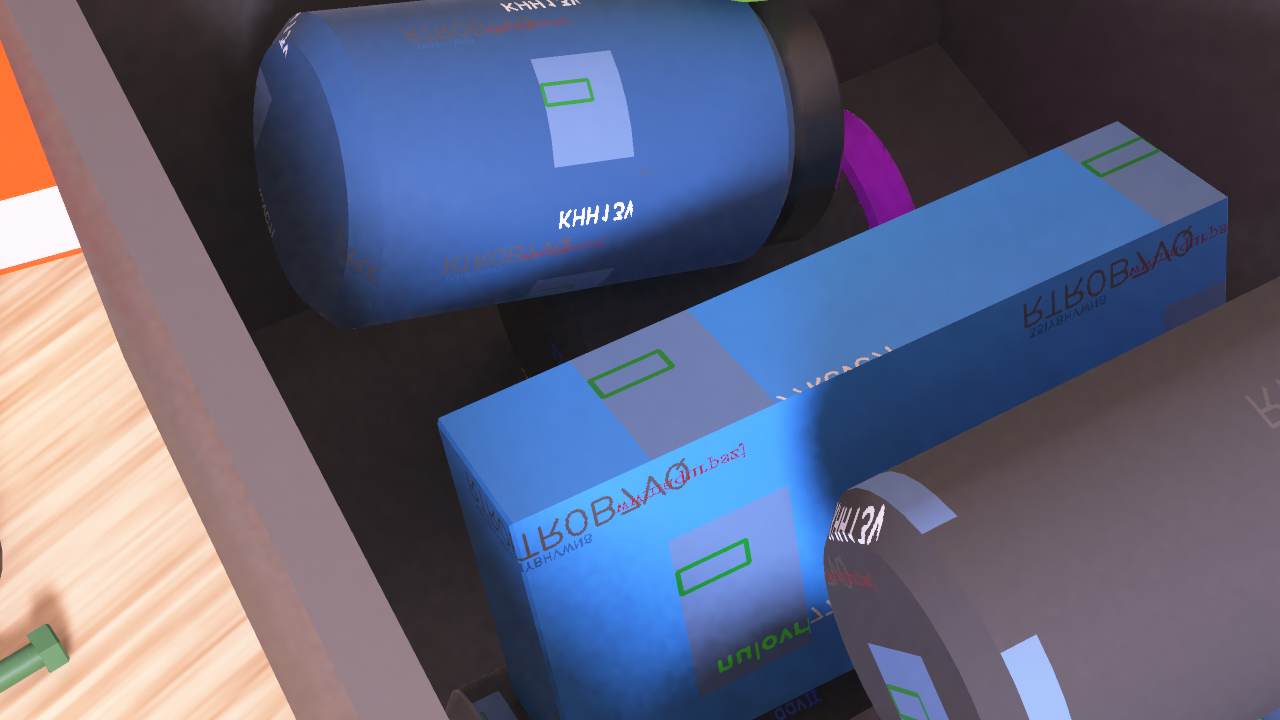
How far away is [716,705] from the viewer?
474mm

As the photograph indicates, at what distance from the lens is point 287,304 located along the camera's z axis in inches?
25.20

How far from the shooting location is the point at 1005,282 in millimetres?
452

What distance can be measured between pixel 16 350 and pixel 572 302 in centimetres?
19.1

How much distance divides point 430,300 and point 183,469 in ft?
0.399

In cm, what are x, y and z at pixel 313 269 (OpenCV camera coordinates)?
(-7.8, -2.2, 49.8)

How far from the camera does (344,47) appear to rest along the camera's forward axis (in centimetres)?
47.3

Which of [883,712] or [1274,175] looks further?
[1274,175]

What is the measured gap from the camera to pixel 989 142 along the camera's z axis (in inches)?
26.84

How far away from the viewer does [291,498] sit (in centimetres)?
36.3

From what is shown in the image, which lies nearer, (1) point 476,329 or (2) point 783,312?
(2) point 783,312

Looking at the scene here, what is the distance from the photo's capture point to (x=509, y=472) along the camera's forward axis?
42.9 cm

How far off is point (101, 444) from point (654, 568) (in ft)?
0.809

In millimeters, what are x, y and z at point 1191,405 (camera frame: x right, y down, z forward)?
(98, 8, 373)

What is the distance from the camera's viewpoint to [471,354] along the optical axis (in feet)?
2.092

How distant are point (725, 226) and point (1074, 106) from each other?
16.9cm

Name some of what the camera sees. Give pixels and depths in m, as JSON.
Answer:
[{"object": "jar", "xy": [537, 146], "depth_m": 0.483}]

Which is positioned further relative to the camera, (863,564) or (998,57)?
(998,57)
